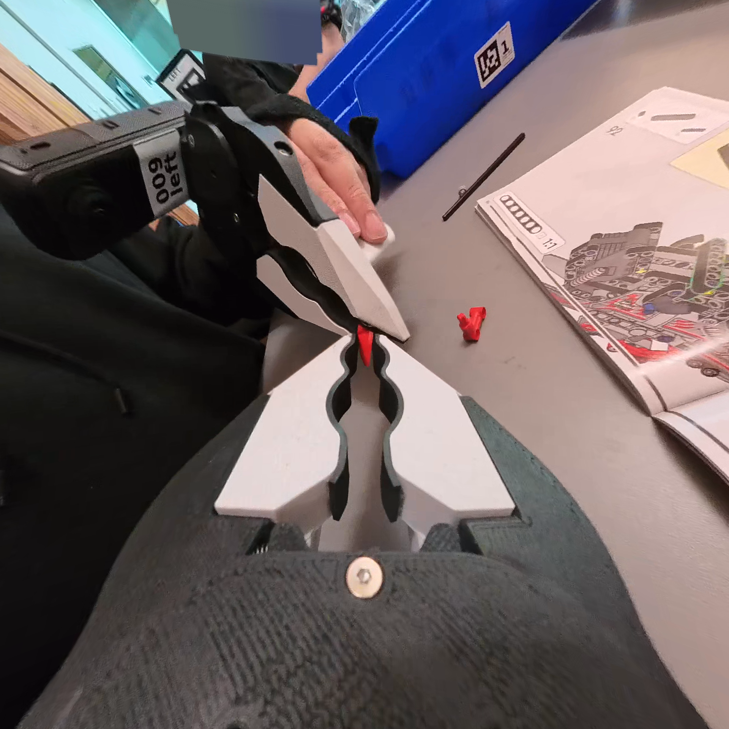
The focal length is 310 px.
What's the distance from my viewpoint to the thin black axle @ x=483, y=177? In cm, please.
26.1
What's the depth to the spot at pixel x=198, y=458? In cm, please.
7.4
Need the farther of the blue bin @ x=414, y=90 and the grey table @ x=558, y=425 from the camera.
blue bin
